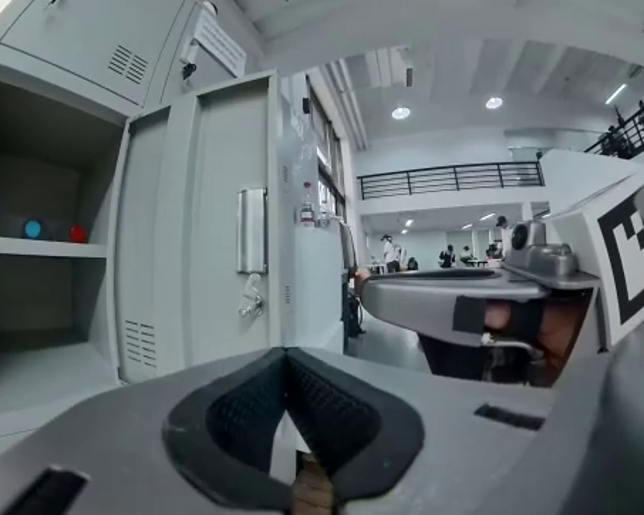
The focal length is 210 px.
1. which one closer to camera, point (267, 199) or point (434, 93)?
point (267, 199)
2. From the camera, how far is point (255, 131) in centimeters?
21.2
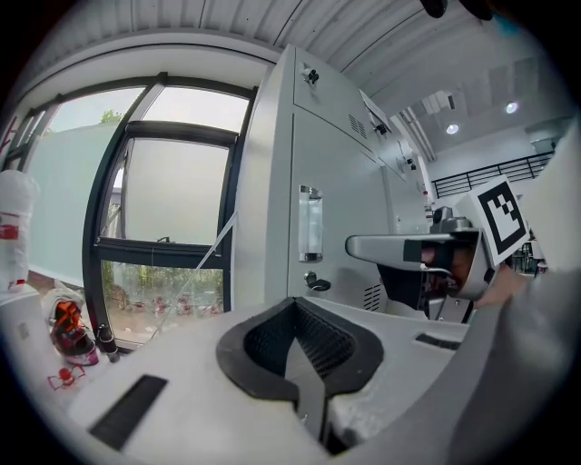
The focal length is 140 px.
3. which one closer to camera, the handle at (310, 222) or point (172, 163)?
handle at (310, 222)
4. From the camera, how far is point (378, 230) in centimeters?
27.9
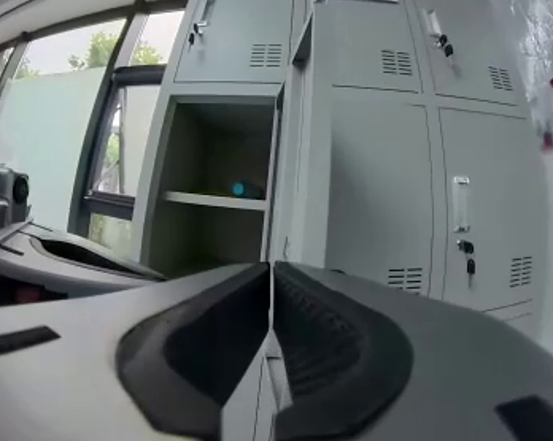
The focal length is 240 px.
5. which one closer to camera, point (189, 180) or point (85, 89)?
point (189, 180)
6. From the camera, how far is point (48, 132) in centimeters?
129.3
